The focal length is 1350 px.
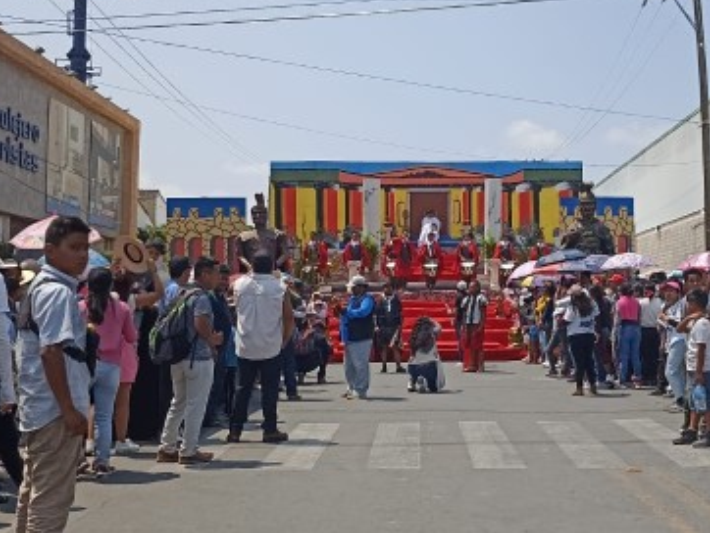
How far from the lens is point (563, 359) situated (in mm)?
26337

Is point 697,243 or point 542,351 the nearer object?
point 542,351

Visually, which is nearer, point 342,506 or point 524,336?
point 342,506

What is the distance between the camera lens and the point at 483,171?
63777 millimetres

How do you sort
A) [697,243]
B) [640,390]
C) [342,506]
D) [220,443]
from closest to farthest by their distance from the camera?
1. [342,506]
2. [220,443]
3. [640,390]
4. [697,243]

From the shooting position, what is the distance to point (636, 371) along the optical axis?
2265 centimetres

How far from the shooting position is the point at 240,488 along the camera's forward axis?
11249 mm

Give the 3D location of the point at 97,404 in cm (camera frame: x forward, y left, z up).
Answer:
(1214, 224, -121)

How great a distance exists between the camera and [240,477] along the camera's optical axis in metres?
12.0

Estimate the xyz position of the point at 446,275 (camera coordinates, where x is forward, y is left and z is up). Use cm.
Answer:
(4971, -338, -33)

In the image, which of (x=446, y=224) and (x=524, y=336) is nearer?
(x=524, y=336)

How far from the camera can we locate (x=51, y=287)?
731 centimetres

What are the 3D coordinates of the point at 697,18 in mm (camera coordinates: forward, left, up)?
(33409, -8649, 6287)

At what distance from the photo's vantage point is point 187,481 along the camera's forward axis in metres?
11.8

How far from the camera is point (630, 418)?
16990mm

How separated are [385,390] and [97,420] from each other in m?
11.0

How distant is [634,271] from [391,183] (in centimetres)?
3405

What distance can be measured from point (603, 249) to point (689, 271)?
17190 mm

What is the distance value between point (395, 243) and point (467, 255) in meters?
2.98

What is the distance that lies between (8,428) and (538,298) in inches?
913

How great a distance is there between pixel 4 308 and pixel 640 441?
8298mm

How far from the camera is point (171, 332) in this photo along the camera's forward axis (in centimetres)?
1270

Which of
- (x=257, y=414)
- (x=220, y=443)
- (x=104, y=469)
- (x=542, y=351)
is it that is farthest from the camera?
(x=542, y=351)
